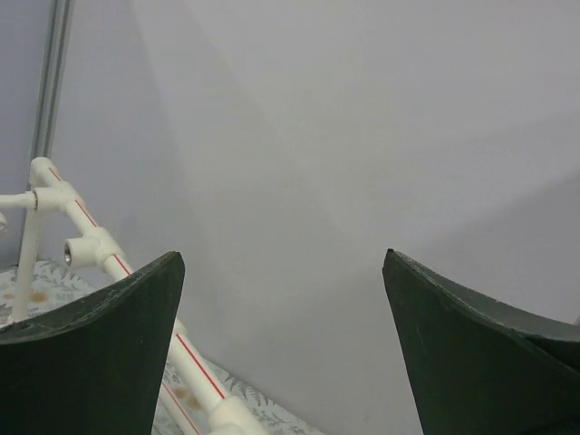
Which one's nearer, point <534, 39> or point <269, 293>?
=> point <534, 39>
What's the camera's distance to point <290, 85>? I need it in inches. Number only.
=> 26.7
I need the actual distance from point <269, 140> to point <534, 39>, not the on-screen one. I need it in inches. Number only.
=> 18.3
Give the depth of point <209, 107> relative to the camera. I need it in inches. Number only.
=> 29.1
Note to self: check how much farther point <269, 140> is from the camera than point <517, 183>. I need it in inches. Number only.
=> 5.0
